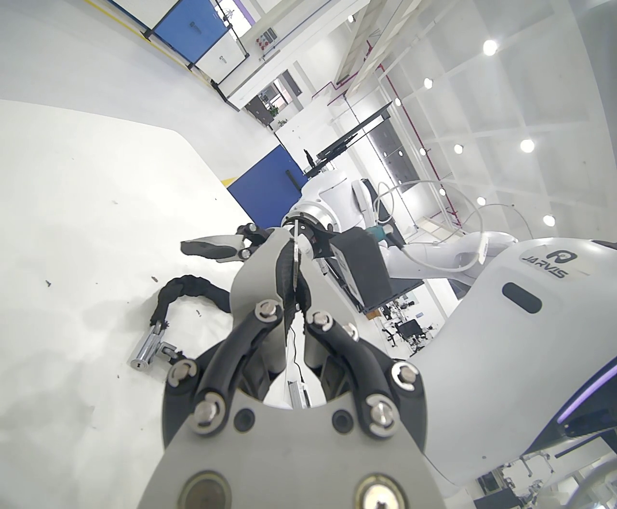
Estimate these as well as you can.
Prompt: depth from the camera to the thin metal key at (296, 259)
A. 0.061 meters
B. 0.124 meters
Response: B

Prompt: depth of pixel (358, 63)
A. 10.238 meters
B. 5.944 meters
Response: B

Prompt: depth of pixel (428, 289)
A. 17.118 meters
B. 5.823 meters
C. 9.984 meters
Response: B

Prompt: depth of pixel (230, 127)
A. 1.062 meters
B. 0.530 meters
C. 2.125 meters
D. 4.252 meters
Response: D

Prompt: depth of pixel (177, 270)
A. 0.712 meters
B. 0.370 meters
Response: B

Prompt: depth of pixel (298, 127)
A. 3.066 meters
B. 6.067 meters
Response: B

